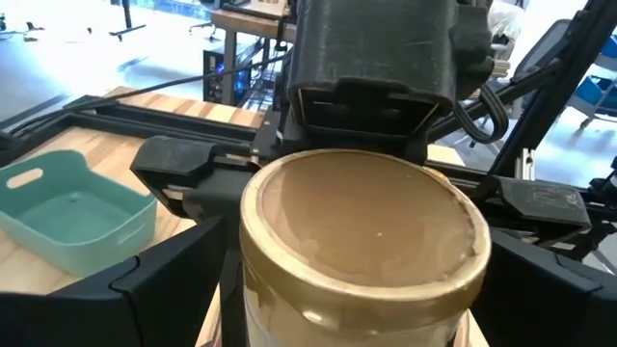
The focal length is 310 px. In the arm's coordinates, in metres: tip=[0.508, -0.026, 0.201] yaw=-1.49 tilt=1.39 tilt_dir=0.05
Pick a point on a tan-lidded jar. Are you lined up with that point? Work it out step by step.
Tan-lidded jar: pixel (364, 240)
Where the gripper would land if it went straight down: (339, 230)
Gap right in the picture ≈ 0.000 m
Gap up in the picture ≈ -0.028 m
Picture right, in the arm's axes = (cos(yaw), sin(yaw)) = (cos(-1.49), sin(-1.49)) = (0.081, -0.997)
Picture up, in the arm's axes = (-sin(yaw), cos(yaw)) = (0.997, 0.081)
Move = gap right × picture right + gap up × picture up = 0.000 × (0.081, -0.997) + (-0.028) × (0.997, 0.081) = (-0.028, -0.002) m
Target = tip + move = (0.508, -0.026) + (-0.028, -0.002) = (0.480, -0.028) m
Distance to move = √((-0.028)² + (-0.002)²) = 0.028 m
Lined up (within 0.02 m)? 0.028 ≥ 0.02, so no
